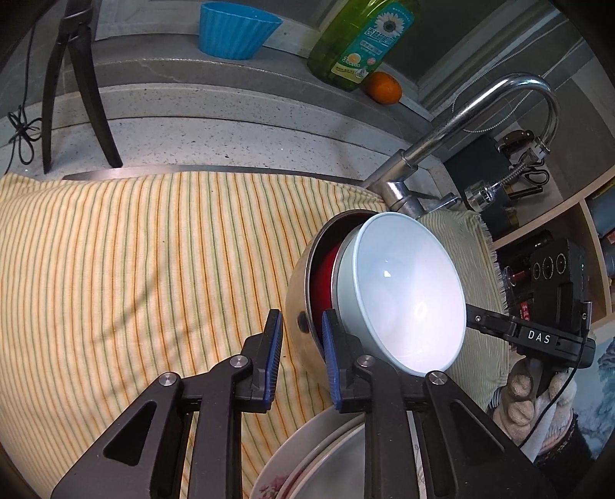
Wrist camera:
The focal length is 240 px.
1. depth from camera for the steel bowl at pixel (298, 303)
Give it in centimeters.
approximately 13.2 cm
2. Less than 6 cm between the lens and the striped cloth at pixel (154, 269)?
no
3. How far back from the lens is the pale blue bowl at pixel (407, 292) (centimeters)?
approximately 16.3 cm
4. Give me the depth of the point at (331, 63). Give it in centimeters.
approximately 25.9 cm
